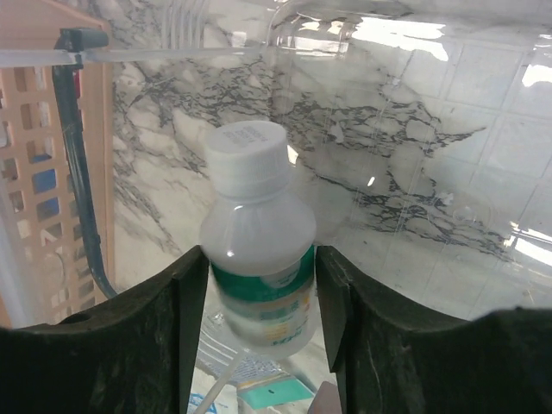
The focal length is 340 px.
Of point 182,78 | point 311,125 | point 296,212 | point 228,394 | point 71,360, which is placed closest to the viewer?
point 71,360

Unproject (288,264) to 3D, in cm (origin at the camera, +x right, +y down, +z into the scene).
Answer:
(0.4, 2.1, 12.6)

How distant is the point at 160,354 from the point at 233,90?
5.16 inches

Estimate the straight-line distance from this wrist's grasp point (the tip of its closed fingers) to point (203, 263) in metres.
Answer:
0.03

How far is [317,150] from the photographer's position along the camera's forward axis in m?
0.17

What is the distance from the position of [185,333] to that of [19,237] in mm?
160

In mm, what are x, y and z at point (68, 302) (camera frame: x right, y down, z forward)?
(-166, 74, 266)

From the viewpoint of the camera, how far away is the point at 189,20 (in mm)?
169

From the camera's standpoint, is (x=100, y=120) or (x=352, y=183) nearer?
(x=352, y=183)

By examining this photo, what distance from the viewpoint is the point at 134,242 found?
0.27 meters

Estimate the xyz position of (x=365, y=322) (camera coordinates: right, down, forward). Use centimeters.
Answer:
(2.0, 2.6, 7.6)

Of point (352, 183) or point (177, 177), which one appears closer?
point (352, 183)

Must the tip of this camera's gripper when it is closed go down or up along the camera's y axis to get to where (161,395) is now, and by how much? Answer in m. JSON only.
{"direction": "down", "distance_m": 0.030}

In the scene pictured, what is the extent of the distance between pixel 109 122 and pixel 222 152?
0.15 metres

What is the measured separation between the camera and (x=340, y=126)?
155mm

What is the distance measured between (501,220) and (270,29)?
12.9cm

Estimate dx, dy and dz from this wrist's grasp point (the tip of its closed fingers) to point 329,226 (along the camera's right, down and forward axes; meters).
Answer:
(0.034, -0.009, 0.029)

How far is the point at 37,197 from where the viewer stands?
0.20m

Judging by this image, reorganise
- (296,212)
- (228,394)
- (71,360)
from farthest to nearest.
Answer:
(228,394), (296,212), (71,360)

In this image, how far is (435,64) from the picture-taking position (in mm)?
129

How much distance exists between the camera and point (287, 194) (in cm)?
12.6

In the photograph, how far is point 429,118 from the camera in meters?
0.14

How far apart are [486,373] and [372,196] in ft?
0.41

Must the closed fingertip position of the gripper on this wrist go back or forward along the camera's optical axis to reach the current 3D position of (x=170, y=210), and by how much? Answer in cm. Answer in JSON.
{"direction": "forward", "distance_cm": 8.2}

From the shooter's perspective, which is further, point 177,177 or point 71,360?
point 177,177

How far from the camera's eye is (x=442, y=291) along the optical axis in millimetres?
163

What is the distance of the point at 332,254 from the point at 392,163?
0.174 feet
